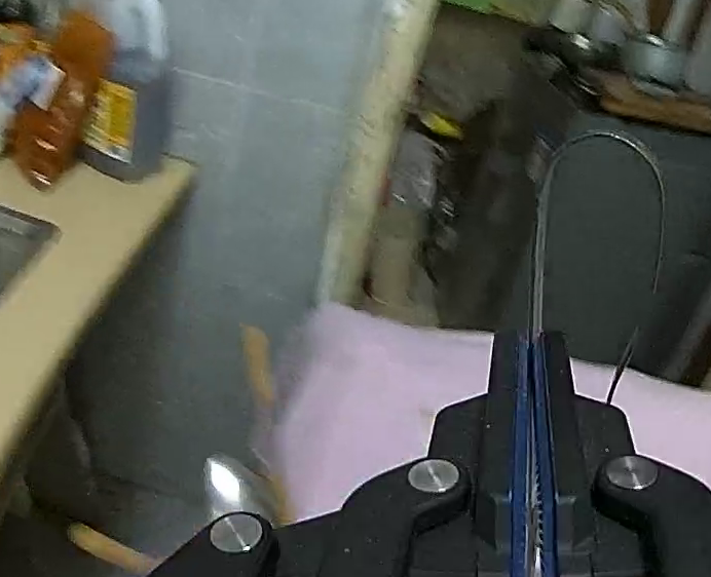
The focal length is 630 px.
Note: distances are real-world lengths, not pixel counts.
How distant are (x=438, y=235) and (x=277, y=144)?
1.140m

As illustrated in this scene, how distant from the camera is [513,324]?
1.369 metres

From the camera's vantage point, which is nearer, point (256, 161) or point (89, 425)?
point (256, 161)

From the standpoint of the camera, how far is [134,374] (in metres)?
1.063

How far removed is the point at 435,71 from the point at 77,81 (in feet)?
5.092

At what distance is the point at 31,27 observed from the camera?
71.7 centimetres

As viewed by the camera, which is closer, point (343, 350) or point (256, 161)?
point (343, 350)

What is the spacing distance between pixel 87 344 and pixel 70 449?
0.199 metres

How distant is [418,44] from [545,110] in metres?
0.611

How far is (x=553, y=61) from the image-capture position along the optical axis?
1475mm

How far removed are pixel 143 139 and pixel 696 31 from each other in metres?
1.683

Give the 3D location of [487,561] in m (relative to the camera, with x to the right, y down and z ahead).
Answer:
(0.013, 0.032, 0.068)

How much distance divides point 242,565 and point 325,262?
84.6 centimetres

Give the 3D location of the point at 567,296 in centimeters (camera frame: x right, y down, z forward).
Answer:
(45.9, 2.2, 132.8)

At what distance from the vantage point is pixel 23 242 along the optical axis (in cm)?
61.0

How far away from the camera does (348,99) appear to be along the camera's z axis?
2.554 ft

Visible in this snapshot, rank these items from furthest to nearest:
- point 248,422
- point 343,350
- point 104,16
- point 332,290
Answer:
1. point 248,422
2. point 332,290
3. point 104,16
4. point 343,350

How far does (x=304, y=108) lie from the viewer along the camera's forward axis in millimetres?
790

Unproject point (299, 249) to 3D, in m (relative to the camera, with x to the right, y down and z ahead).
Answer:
(-0.080, -0.053, 0.903)

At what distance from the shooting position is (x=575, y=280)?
1305 millimetres

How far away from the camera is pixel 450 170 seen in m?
1.860

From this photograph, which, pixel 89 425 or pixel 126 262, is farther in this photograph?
pixel 89 425

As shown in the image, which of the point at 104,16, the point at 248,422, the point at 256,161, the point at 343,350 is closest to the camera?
the point at 343,350
